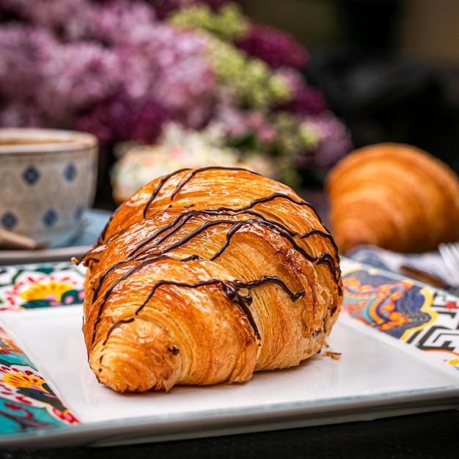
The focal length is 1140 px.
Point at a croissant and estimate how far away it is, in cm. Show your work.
Location: (208, 281)
Edges: (83, 325), (333, 242)
Apparent span = √((333 - 83)² + (325 - 242)²) = 263 px
True span ≈ 11.0 cm
Distance from the camera = focal length × true span / apparent span = 1140 × 11.0 / 263 = 47.7 cm
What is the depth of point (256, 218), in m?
0.483
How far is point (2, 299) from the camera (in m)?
0.572
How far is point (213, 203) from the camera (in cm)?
49.5
